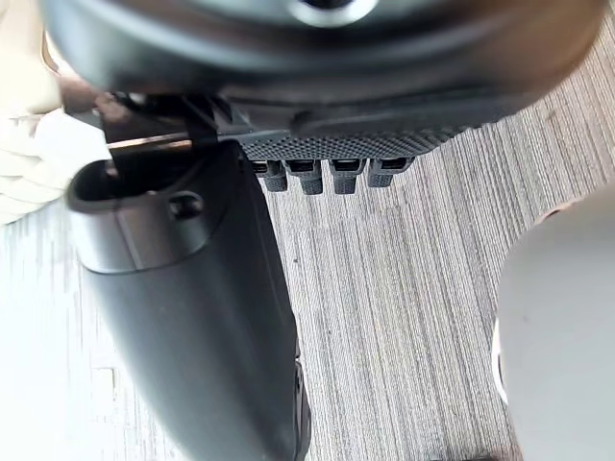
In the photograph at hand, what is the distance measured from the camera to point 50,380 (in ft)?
3.672

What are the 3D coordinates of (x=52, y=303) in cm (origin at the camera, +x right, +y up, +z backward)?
(-107.2, -28.1, -117.6)

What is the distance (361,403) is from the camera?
0.612 meters

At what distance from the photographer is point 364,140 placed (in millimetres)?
83

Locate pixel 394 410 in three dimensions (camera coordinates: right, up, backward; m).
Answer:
(0.162, -0.354, -0.583)

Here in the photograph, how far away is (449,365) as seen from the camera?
0.548 metres

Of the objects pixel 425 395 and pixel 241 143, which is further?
pixel 425 395

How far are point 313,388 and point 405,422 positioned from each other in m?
0.203

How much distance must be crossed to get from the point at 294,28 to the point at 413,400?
0.667 meters

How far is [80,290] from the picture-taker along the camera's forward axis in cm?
109.7

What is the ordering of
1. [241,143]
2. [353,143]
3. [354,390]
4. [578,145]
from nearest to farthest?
[241,143], [353,143], [578,145], [354,390]

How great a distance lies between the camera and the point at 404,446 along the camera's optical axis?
0.569 meters

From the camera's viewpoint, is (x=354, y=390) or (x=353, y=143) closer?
(x=353, y=143)

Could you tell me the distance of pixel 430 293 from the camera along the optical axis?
22.58 inches

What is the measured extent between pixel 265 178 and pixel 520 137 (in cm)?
59.0

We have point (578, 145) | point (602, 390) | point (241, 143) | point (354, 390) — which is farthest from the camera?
point (354, 390)

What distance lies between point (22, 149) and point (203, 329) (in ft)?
4.264

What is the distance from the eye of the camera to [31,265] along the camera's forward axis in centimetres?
129.5

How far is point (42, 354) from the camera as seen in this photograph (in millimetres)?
1167

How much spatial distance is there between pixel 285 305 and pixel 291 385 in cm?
2.1

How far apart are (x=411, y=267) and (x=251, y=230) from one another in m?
0.576

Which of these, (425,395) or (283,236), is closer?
(425,395)

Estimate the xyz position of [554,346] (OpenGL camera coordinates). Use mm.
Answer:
(127, -59, -151)
